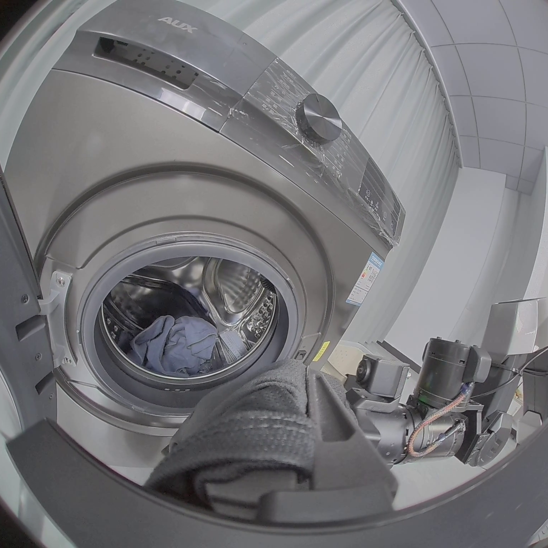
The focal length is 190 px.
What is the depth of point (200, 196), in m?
0.165
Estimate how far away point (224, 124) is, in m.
0.137
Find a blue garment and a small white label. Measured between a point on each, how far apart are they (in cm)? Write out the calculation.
Blue garment: at (171, 347), depth ≈ 36.7 cm
Small white label: at (368, 274), depth ≈ 36.7 cm
Gap in the image plane ≈ 47.5 cm
Depth gap = 36.7 - 36.7 = 0.0 cm
Straight-line distance = √(gap in the image plane² + depth gap²) = √(47.5² + 0.0²) = 47.5 cm
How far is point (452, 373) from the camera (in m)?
0.120
